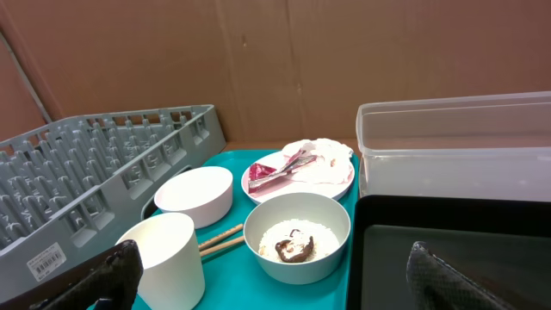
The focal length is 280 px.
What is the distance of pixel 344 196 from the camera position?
16.53 inches

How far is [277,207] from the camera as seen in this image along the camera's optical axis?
1.204 feet

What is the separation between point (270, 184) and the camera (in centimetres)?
48.2

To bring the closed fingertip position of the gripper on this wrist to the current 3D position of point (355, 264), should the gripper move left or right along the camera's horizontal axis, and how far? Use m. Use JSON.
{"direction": "right", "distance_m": 0.089}

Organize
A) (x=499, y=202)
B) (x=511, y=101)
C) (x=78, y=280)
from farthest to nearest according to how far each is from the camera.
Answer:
1. (x=511, y=101)
2. (x=499, y=202)
3. (x=78, y=280)

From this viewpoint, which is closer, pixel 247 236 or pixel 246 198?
pixel 247 236

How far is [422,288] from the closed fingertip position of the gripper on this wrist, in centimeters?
4.8

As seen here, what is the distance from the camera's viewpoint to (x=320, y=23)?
53.5 cm

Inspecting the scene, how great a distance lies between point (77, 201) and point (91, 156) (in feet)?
1.009

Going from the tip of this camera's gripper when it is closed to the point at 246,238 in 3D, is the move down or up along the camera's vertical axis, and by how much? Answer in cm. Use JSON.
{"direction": "down", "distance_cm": 5.9}

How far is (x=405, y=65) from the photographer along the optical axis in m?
0.529

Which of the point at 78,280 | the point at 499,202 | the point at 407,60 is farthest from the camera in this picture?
the point at 407,60

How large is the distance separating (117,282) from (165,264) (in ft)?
0.591

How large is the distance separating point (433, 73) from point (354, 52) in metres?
0.152

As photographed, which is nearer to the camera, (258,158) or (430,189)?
(430,189)

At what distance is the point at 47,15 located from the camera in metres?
0.708

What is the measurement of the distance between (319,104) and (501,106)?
31.1 cm

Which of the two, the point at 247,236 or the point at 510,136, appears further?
the point at 510,136

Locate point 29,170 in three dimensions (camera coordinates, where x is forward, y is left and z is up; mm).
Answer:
(560, 493, -33)

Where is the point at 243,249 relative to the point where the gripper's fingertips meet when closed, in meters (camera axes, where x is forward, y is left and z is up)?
(0.264, 0.038, -0.088)

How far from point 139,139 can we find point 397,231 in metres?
0.658

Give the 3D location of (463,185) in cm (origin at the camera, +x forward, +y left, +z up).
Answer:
(32.0, -22.0, -3.7)

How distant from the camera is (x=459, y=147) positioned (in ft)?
1.525

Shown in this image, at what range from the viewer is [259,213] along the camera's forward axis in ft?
1.163

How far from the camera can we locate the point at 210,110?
639mm

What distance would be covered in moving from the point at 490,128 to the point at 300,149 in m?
0.306

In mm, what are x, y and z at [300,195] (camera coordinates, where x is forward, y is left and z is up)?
(364, -36, -54)
